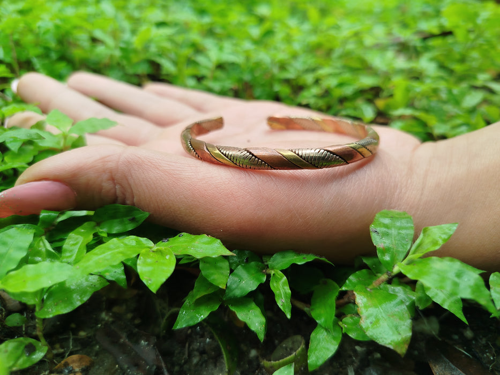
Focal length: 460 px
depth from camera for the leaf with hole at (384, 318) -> Approximately 126 mm
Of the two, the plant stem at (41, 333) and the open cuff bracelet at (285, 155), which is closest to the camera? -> The plant stem
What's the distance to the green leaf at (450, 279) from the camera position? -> Approximately 124 mm
